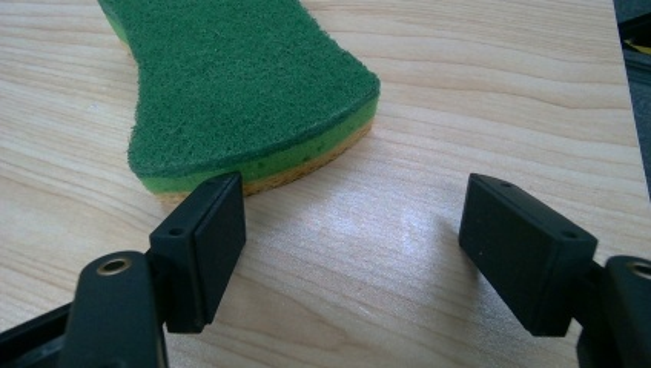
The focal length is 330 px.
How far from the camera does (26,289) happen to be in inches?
3.87

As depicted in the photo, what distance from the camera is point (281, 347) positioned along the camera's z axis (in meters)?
0.09

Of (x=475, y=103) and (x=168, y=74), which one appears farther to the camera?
(x=475, y=103)

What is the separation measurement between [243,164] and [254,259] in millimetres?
30

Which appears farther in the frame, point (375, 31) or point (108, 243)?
point (375, 31)

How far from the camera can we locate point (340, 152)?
11.9cm

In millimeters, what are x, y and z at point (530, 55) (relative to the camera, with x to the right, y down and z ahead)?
(92, -57, 148)

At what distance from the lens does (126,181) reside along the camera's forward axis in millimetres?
115

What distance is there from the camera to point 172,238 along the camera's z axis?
6.1cm

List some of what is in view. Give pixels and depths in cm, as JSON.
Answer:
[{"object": "green sponge", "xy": [238, 85], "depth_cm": 10.2}]

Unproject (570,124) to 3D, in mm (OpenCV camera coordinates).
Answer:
(96, -23, 130)

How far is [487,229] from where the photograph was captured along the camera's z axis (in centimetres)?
8.1

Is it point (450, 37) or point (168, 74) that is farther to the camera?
point (450, 37)

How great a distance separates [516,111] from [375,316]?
9.9 centimetres

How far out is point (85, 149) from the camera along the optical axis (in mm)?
122

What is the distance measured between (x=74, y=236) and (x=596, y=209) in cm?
17.3

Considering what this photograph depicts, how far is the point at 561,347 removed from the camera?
8.9 cm
